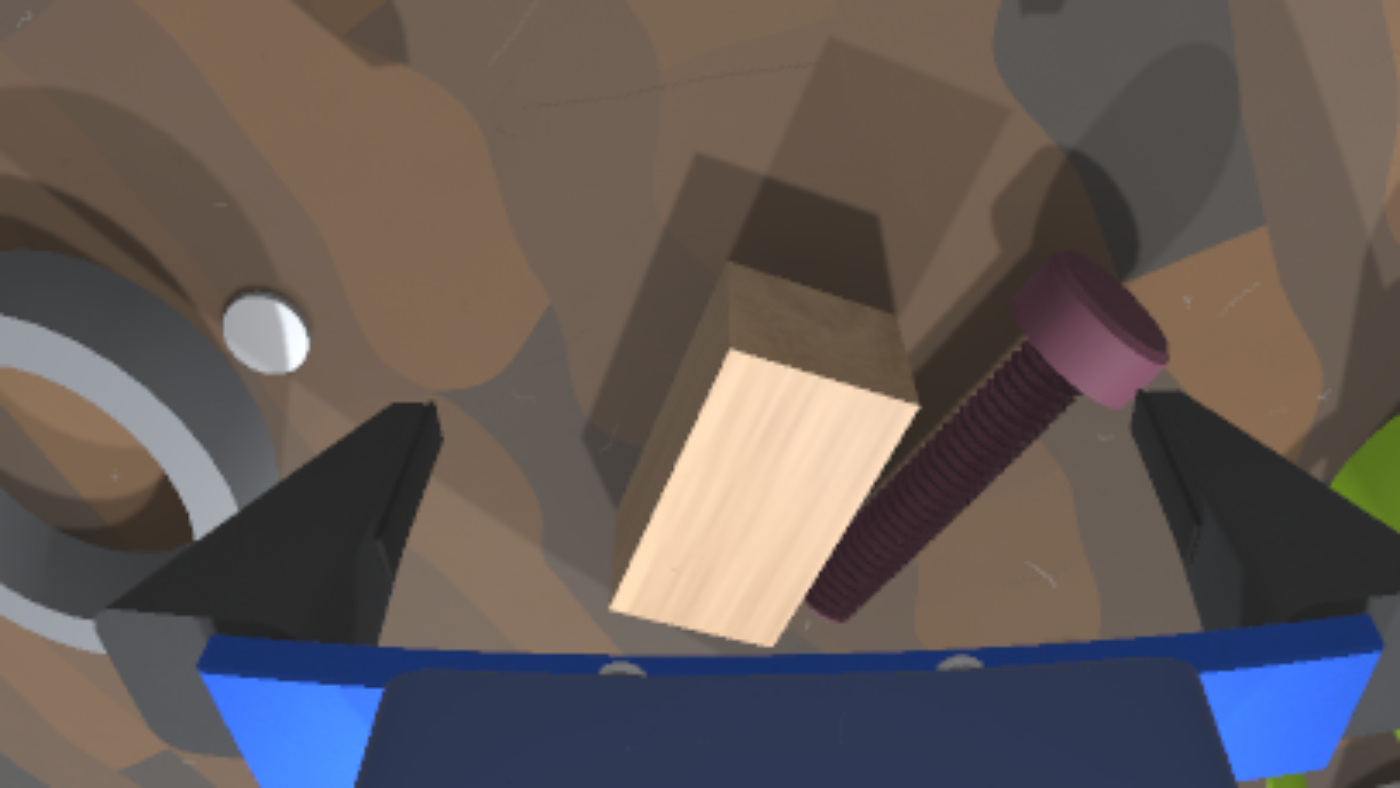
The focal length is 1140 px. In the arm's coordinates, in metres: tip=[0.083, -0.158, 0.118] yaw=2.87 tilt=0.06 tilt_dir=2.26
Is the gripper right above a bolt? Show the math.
Bolt: pixel (999, 421)
Spot straight below the gripper: (768, 236)
Offset right in the image ≈ 0.043 m
Offset up in the image ≈ -0.031 m
Image right, in the arm's axes = (cos(yaw), sin(yaw)) = (cos(2.87), sin(2.87)) = (-0.963, 0.268)
Image up, in the arm's axes = (-sin(yaw), cos(yaw)) = (-0.268, -0.963)
Move = offset right × image right + offset up × image up = 0.043 × (-0.963, 0.268) + (-0.031) × (-0.268, -0.963) = (-0.033, 0.041) m
Target = tip + move = (0.083, -0.158) + (-0.033, 0.041) = (0.050, -0.117) m
Length of the move = √((-0.033)² + 0.041²) = 0.053 m
Lined up (within 0.02 m)? 0.053 ≥ 0.02, so no
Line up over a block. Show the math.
Block: pixel (758, 455)
Spot straight below the gripper: (768, 236)
Offset right in the image ≈ -0.004 m
Offset up in the image ≈ -0.029 m
Image right, in the arm's axes = (cos(yaw), sin(yaw)) = (cos(2.87), sin(2.87)) = (-0.963, 0.268)
Image up, in the arm's axes = (-sin(yaw), cos(yaw)) = (-0.268, -0.963)
Move = offset right × image right + offset up × image up = -0.004 × (-0.963, 0.268) + (-0.029) × (-0.268, -0.963) = (0.012, 0.027) m
Target = tip + move = (0.083, -0.158) + (0.012, 0.027) = (0.095, -0.131) m
Length of the move = √(0.012² + 0.027²) = 0.030 m
Lined up before the move (within 0.02 m)? 0.030 ≥ 0.02, so no
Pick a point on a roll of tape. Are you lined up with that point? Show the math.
Roll of tape: pixel (87, 352)
Spot straight below the gripper: (768, 236)
Offset right in the image ≈ -0.134 m
Offset up in the image ≈ -0.004 m
Image right, in the arm's axes = (cos(yaw), sin(yaw)) = (cos(2.87), sin(2.87)) = (-0.963, 0.268)
Image up, in the arm's axes = (-sin(yaw), cos(yaw)) = (-0.268, -0.963)
Move = offset right × image right + offset up × image up = -0.134 × (-0.963, 0.268) + (-0.004) × (-0.268, -0.963) = (0.130, -0.032) m
Target = tip + move = (0.083, -0.158) + (0.130, -0.032) = (0.213, -0.190) m
Length of the move = √(0.130² + (-0.032)²) = 0.134 m
Lined up (within 0.02 m)? 0.134 ≥ 0.02, so no
